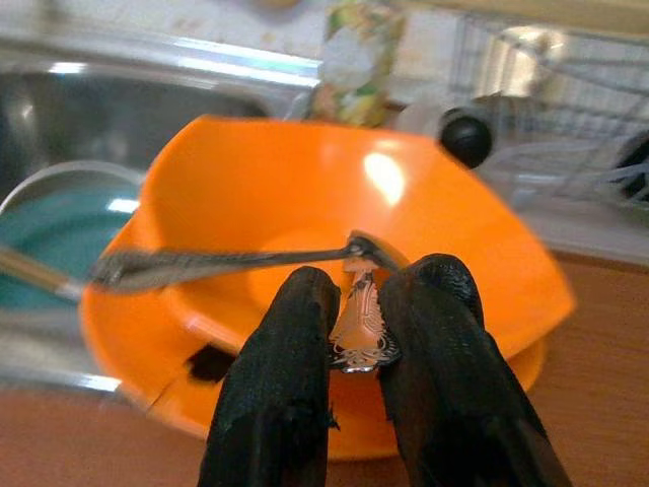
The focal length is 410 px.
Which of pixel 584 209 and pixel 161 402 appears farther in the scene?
pixel 584 209

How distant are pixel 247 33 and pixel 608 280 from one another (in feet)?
1.626

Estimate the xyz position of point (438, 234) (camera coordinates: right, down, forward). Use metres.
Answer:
(0.068, -0.003, 0.240)

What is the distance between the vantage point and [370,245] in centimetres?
23.1

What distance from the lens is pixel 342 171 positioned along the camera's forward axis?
27.3 cm

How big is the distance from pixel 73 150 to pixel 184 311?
0.503 meters

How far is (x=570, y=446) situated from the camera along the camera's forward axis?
7.57 inches

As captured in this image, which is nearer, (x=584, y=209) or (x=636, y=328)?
(x=636, y=328)

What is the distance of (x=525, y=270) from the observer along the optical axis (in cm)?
19.4

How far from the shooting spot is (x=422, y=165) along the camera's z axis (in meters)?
0.266

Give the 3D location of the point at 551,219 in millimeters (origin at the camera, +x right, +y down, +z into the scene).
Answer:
(187, -17, 334)

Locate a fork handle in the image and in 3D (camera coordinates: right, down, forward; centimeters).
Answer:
[357,322], at (0.8, 1.9, 9.5)

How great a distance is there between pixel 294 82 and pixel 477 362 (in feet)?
1.694

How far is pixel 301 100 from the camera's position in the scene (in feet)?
1.598

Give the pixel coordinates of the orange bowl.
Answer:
(255, 203)

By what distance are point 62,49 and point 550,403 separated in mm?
647

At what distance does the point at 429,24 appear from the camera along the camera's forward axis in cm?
51.0

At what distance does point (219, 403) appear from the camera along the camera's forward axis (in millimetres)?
64

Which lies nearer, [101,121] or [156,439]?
[156,439]
